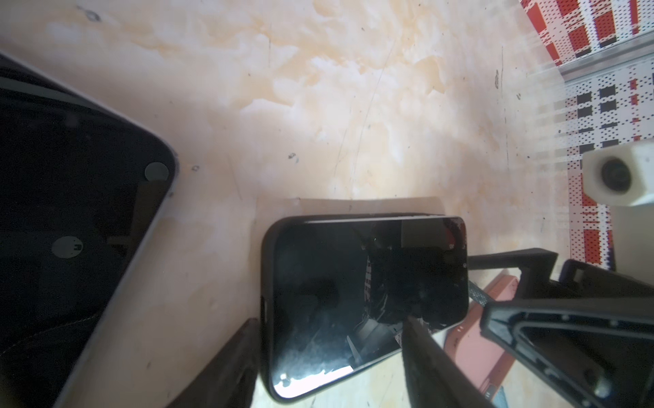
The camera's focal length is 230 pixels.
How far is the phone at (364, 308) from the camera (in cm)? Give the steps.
True span ≈ 7.2 cm
Opposite edges: (361, 215), (366, 367)
Span in the image = √((366 − 361)² + (367 − 215)²) = 152 px
Distance = focal length × true span ÷ span in the image = 230 × 7.2 ÷ 152 = 10.9 cm
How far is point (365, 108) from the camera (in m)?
0.141
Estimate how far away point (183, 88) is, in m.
0.086
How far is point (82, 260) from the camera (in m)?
0.063
